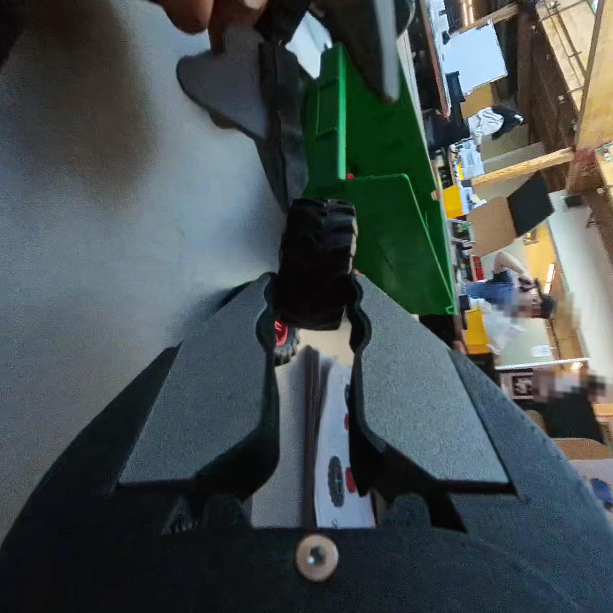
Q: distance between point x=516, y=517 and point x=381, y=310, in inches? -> Approximately 2.5 in.
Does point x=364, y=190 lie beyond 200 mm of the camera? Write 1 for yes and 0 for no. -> 1
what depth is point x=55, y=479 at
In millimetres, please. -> Approximately 64 mm.
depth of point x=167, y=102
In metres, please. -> Approximately 0.207 m.
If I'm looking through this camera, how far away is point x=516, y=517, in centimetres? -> Approximately 5.7 cm.
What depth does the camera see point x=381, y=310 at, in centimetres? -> Approximately 11.0 cm.
